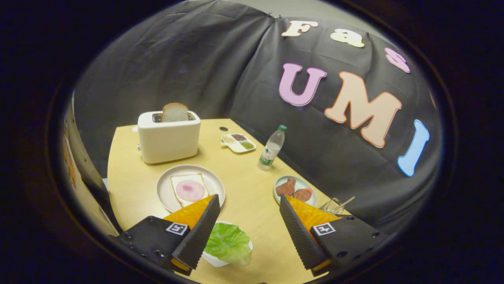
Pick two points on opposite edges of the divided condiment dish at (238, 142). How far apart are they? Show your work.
Real size ≈ 17.8 cm
Edges: (221, 143), (254, 143)
Size in pixels = 254 - 221 = 33 px
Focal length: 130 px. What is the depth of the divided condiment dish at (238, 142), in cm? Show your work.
Distance = focal length · real size / size in pixels = 130 · 17.8 / 33 = 70.1 cm
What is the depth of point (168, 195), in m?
0.284
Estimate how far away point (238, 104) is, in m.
0.921
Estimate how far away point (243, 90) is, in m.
0.872
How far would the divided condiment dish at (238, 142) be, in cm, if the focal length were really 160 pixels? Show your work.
Distance = focal length · real size / size in pixels = 160 · 17.8 / 33 = 86.3 cm
